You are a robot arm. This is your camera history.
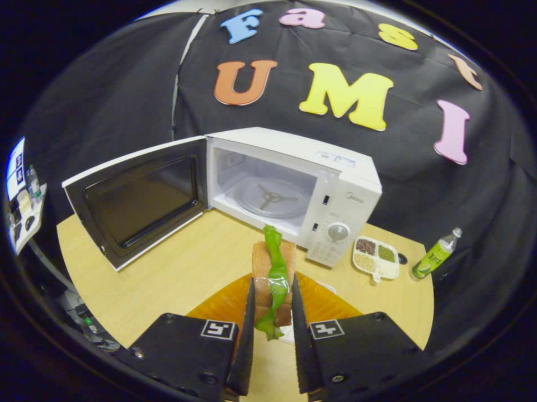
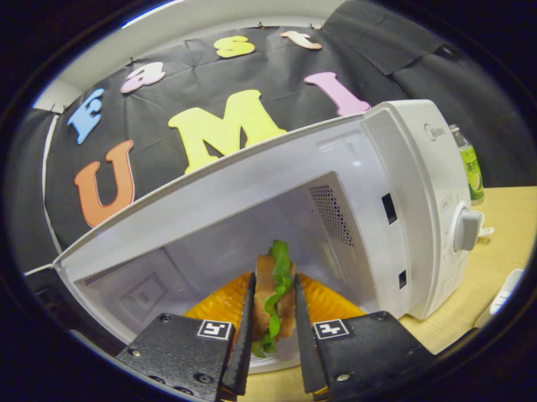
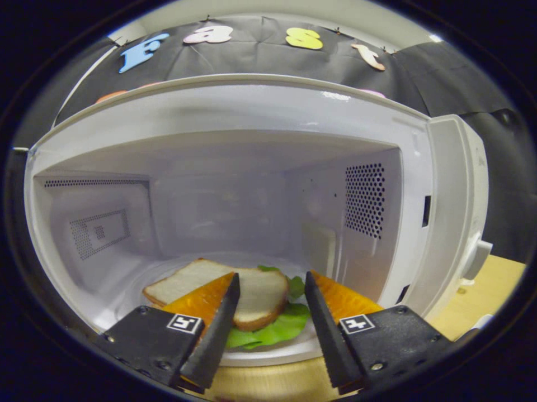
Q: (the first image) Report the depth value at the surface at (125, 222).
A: 26.9 centimetres from the camera.
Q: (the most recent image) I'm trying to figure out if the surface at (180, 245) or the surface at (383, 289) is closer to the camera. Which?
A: The surface at (383, 289) is closest.
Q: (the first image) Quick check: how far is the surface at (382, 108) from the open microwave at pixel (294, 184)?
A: My estimate is 51.1 centimetres.
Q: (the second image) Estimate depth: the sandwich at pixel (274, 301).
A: 10.0 centimetres from the camera.
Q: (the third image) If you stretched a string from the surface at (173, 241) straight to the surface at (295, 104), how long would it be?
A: Roughly 33.6 centimetres in a straight line.
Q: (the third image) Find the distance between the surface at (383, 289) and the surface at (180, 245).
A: Close to 33.3 centimetres.
